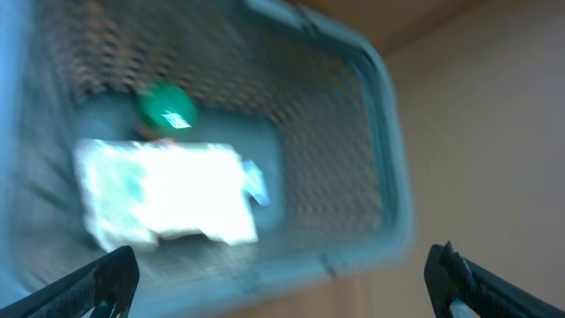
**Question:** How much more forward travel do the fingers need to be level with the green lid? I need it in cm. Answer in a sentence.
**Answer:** Depth-wise, along the approach, the green lid lies in front of the fingers by 30.4 cm.

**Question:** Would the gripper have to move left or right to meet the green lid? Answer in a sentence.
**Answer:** The green lid lies to the gripper's left.

